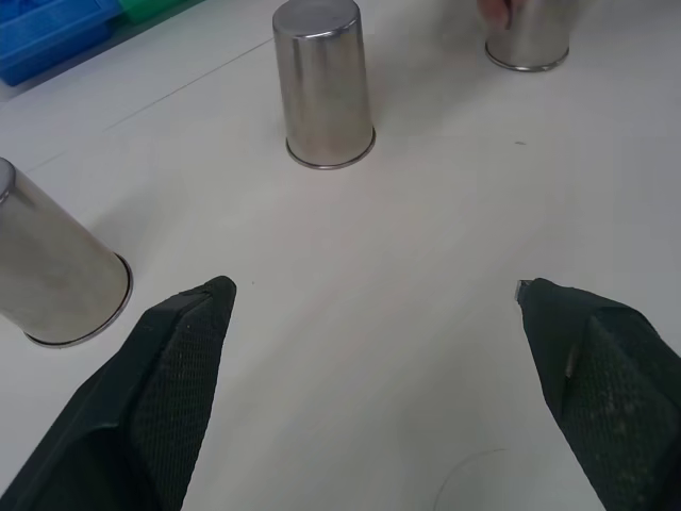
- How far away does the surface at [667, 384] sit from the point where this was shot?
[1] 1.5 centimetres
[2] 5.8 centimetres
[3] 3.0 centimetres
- [2]
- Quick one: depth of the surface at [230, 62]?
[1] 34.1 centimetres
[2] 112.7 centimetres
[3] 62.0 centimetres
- [1]
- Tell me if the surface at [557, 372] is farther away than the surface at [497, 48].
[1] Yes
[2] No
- [2]
